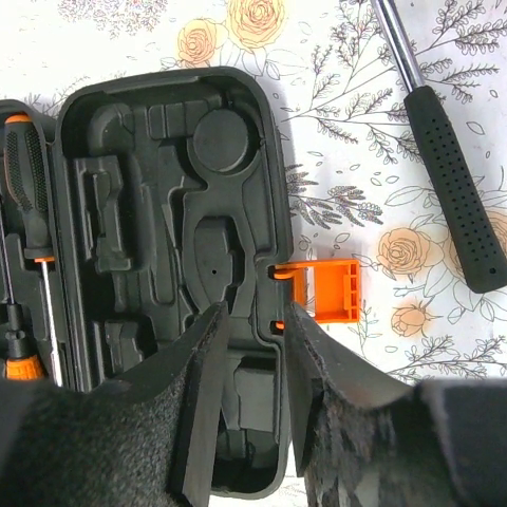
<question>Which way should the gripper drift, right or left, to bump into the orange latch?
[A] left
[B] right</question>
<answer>B</answer>
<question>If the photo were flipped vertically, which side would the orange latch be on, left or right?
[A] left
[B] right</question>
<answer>B</answer>
